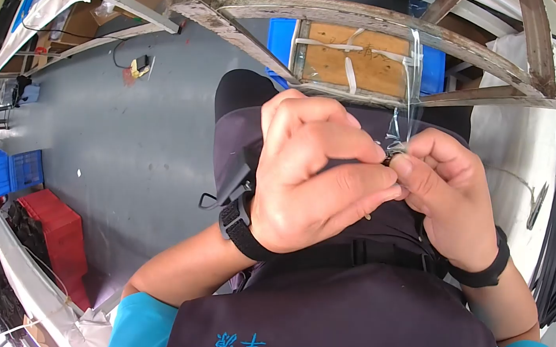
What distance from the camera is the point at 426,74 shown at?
554 mm

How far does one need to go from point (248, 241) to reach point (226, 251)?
1.09 inches

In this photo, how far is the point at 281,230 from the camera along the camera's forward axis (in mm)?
147

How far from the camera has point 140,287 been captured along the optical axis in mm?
235

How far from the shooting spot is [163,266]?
227 millimetres

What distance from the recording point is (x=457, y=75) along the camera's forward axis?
25.96 inches

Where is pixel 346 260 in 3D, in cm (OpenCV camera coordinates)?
(7.2, 9.1, 23.7)

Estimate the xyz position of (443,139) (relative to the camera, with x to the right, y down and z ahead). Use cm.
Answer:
(11.7, -2.7, 14.3)

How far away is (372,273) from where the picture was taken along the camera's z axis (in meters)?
0.163

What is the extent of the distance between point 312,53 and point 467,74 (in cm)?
57.6

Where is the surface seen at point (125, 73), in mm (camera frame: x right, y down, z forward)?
(-911, -610, 1141)

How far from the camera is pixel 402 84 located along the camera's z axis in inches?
21.35

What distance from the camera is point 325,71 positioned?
586 millimetres

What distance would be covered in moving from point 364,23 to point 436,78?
23.28 inches

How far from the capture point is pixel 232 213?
0.201 metres

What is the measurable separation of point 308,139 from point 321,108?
0.028 meters
